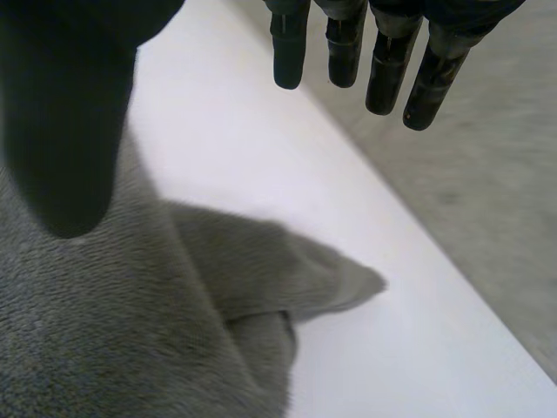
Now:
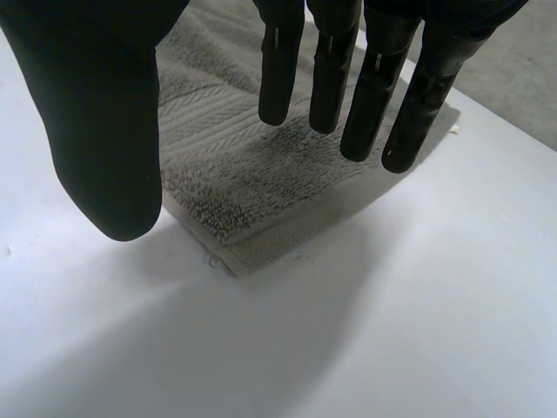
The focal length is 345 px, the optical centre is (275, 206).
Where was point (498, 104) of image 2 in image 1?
[461, 257]
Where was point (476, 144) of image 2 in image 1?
[432, 304]
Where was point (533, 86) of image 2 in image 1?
[494, 255]
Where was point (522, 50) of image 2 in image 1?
[491, 222]
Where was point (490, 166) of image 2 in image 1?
[438, 332]
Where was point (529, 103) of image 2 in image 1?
[487, 267]
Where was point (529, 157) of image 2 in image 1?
[475, 321]
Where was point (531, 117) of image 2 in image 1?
[486, 280]
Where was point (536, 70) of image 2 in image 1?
[499, 242]
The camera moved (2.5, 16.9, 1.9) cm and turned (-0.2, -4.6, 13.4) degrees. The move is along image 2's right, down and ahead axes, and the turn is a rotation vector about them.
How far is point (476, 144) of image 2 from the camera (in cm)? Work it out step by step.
Same point in image 1: (432, 304)
Lens distortion: small
Without the rotation = (432, 304) rotated by (0.2, 4.6, -13.4) degrees = (486, 263)
Disparity in y = 263 − 144 = 119 px
Pixels from centre = 263 − 206 = 57 px
Depth = (focal length × move down − pixels from centre × move ahead) / disparity = (345 × 16.9 − 57 × 1.9) / 119 = (5830.5 − 108.3) / 119 = 5722.2 / 119 = 48.1 cm
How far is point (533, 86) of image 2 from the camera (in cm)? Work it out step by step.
Same point in image 1: (494, 255)
Lens distortion: small
Without the rotation = (494, 255) rotated by (0.2, 4.6, -13.4) degrees = (541, 198)
Disparity in y = 198 − 86 = 112 px
Pixels from centre = 198 − 206 = -8 px
Depth = (focal length × move down − pixels from centre × move ahead) / disparity = (345 × 16.9 − (-8) × 1.9) / 112 = (5830.5 − (-15.2)) / 112 = 5845.7 / 112 = 52.2 cm
